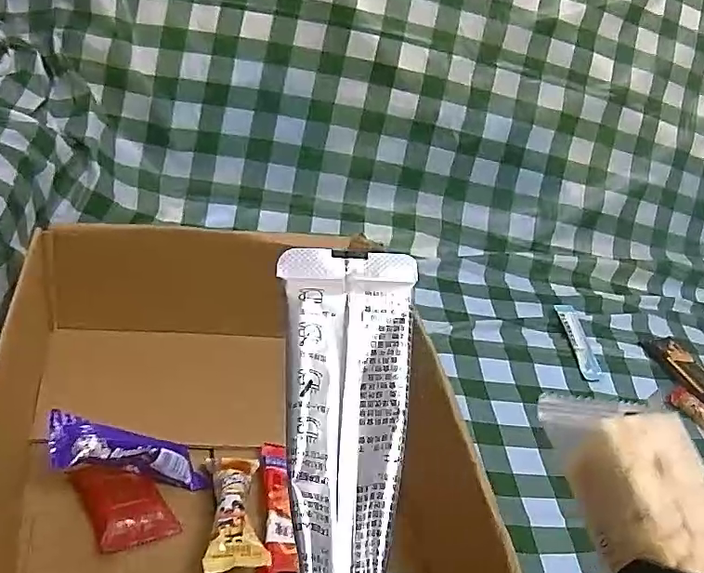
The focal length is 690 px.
Q1. For the log: distance between the surface at [383, 313] and the surface at [15, 424]?
A1. Somewhere around 14.1 in.

Q2. For the log: distance between the surface at [99, 139] and the surface at [673, 357]?
A2. Somewhere around 26.5 in.

Q3. For the log: distance between the surface at [541, 499] and the surface at [83, 23]?
A3. Somewhere around 26.4 in.

Q4. Let me know the depth of the surface at [15, 424].
A4. Around 15.7 in.

Q5. Is the surface at [383, 313] located more distant from the camera compared to the surface at [673, 357]?
A5. no

Q6. Compute the depth of the surface at [541, 499] in camera coordinates.
A6. Somewhere near 20.9 in.

Q7. Which is farther away in this picture, the surface at [617, 161] or the surface at [99, 139]?
A7. The surface at [617, 161] is the more distant one.

